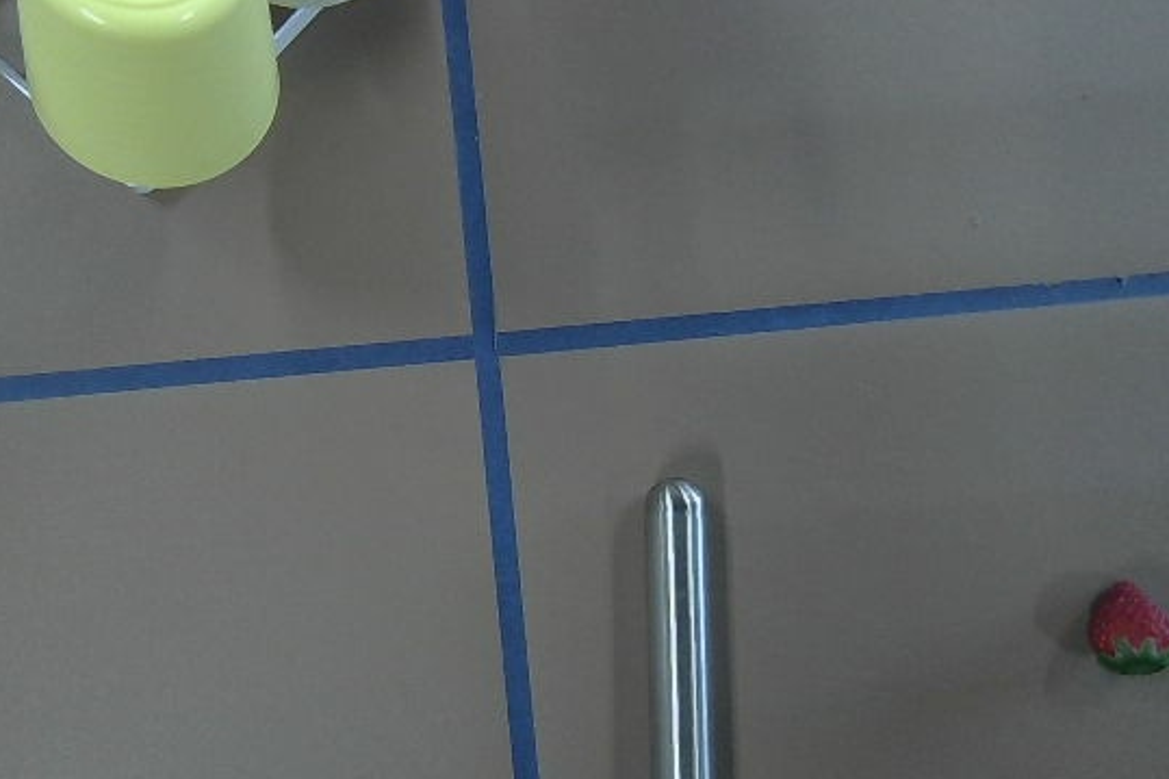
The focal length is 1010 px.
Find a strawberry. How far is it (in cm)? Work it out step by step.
Position in the image: (1133, 634)
Edges: (1101, 663), (1157, 606)
Span in pixels = √((1157 − 1101)² + (663 − 606)²) = 80 px
Physical span ≈ 3.1 cm
Distance = focal length × physical span / span in pixels = 1010 × 3.1 / 80 = 39.1 cm
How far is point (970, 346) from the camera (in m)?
0.412
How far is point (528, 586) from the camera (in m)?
0.400
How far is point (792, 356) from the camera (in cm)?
40.8
